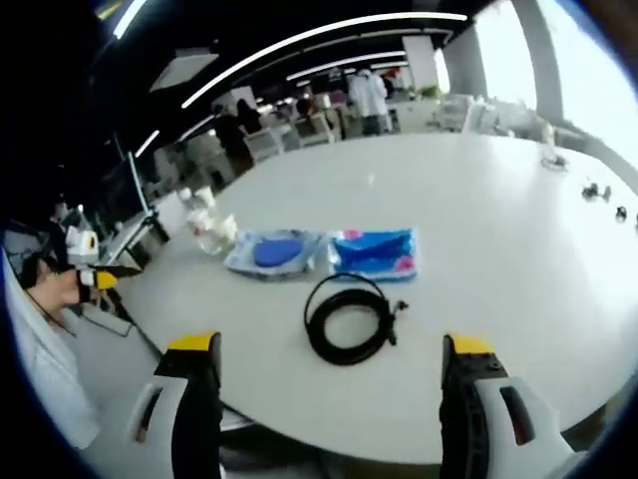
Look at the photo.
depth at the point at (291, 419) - 16.9 cm
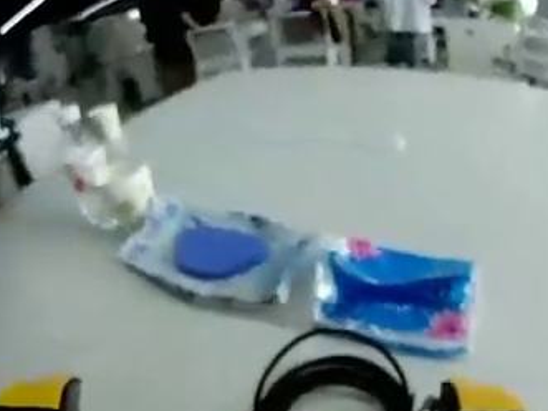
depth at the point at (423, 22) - 233.3 cm
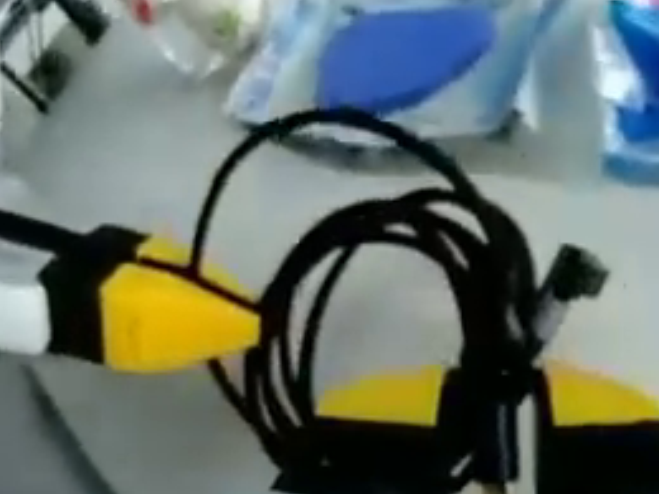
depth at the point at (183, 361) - 15.7 cm
